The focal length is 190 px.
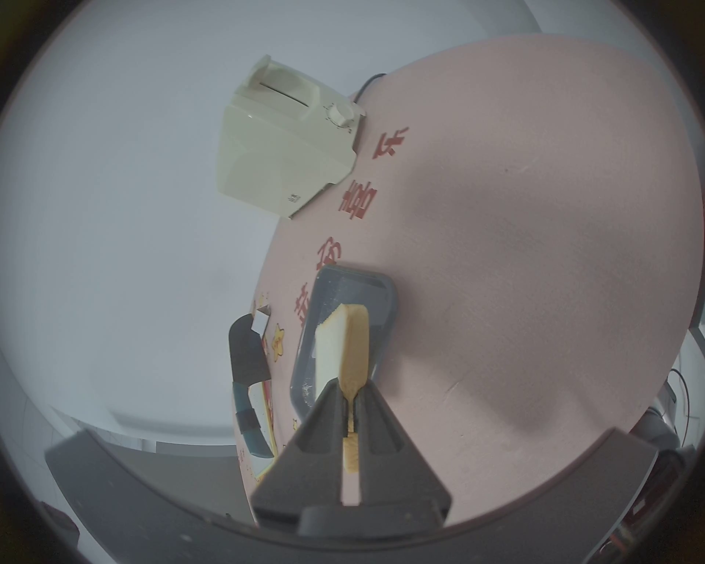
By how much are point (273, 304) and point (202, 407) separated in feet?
3.101

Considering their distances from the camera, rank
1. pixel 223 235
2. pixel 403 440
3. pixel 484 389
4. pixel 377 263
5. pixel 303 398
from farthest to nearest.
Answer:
pixel 223 235 > pixel 303 398 > pixel 377 263 > pixel 484 389 > pixel 403 440

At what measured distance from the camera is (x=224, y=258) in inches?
18.10

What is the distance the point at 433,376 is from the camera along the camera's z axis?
0.092 metres

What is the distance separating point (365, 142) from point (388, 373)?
0.248 m

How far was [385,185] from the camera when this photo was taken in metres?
0.157

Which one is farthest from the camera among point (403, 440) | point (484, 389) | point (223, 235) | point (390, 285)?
point (223, 235)

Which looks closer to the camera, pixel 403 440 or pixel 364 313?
pixel 403 440

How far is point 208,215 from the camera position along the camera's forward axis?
38.7cm

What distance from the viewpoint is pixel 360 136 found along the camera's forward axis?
219 millimetres

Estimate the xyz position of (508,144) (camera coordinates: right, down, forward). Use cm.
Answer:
(9.2, -8.1, 7.7)

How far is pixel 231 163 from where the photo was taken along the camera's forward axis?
0.193m

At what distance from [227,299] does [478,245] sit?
631mm

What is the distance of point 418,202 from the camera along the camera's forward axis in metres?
0.125

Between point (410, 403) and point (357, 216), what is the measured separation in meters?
0.162

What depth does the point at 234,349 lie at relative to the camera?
298mm

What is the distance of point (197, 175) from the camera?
0.329 m

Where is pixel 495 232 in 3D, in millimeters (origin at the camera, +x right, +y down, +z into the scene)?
(73, -25, 82)

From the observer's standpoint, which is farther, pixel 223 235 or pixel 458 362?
pixel 223 235

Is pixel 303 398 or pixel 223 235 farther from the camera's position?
pixel 223 235

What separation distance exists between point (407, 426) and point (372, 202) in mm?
175

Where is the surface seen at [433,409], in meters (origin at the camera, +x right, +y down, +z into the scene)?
(0.043, 0.069, 0.086)

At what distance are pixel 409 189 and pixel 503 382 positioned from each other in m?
0.137
